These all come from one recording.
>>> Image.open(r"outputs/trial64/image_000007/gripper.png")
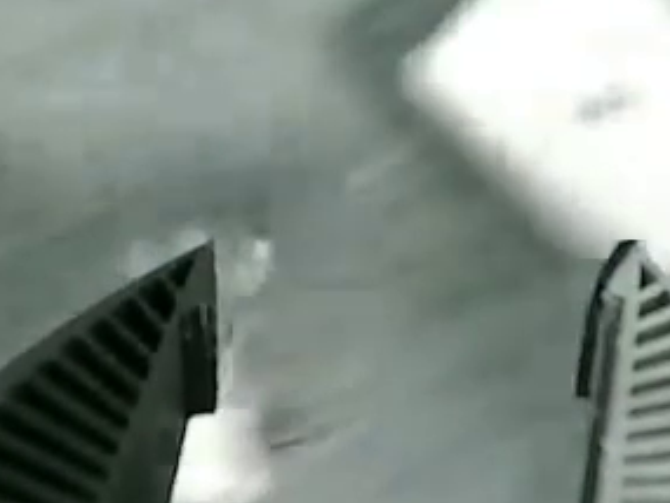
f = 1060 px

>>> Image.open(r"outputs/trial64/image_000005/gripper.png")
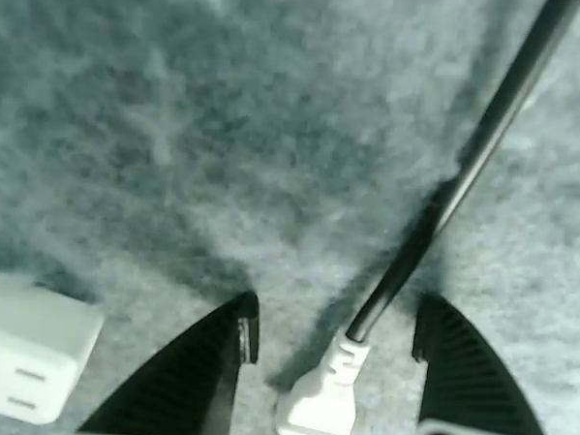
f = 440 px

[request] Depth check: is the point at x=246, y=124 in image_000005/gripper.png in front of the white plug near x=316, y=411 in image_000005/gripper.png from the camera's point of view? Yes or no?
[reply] yes
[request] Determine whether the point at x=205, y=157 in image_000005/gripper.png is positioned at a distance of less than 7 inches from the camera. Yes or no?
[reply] yes
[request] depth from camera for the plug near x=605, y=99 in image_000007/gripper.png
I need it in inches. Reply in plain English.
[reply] The range from the camera to the plug near x=605, y=99 in image_000007/gripper.png is 6.5 inches.
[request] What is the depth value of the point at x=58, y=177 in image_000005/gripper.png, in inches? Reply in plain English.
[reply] The point at x=58, y=177 in image_000005/gripper.png is at a depth of 3.9 inches.
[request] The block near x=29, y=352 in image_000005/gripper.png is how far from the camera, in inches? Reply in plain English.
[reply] The distance from the camera to the block near x=29, y=352 in image_000005/gripper.png comes out to 4.2 inches.
